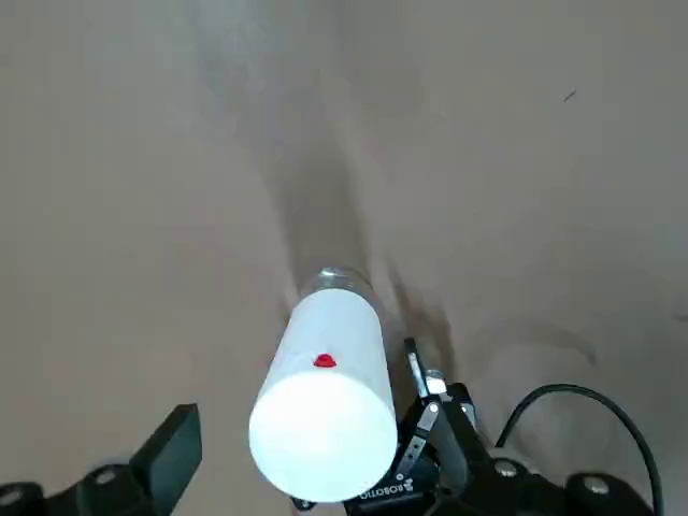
Depth aside, aligning with the white lid seen at (324, 386) needs a move of 0.0 inches to the right and 0.4 inches up.
